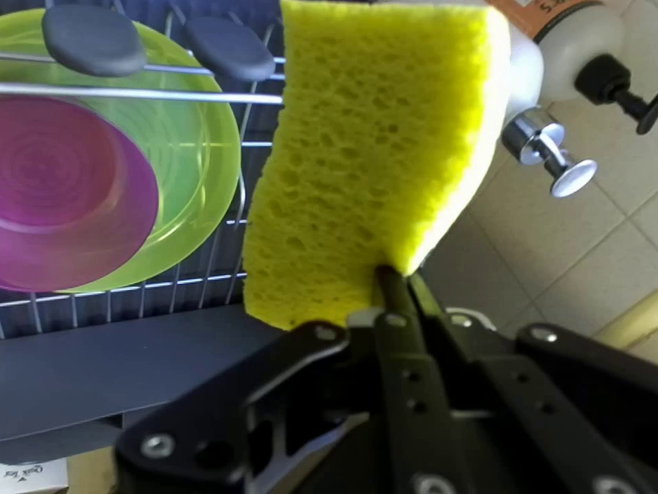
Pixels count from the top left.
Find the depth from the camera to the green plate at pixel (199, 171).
Approximately 363 millimetres.
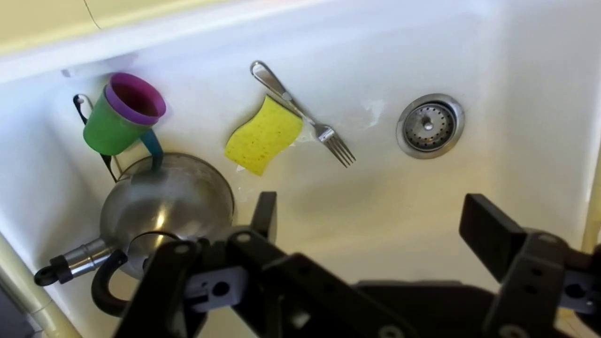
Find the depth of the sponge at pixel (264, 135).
Approximately 526 millimetres.
